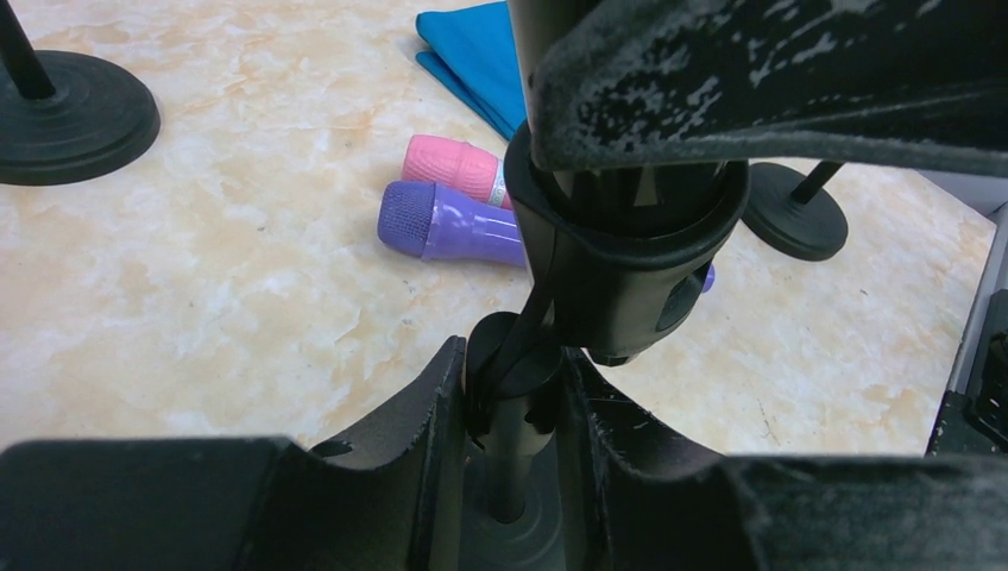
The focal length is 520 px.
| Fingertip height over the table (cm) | 13.8 |
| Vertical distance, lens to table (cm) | 26.4 |
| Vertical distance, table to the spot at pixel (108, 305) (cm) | 0.0 |
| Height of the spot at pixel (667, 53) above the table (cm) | 24.5 |
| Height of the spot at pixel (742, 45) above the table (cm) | 24.7 |
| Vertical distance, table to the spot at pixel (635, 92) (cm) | 24.1 |
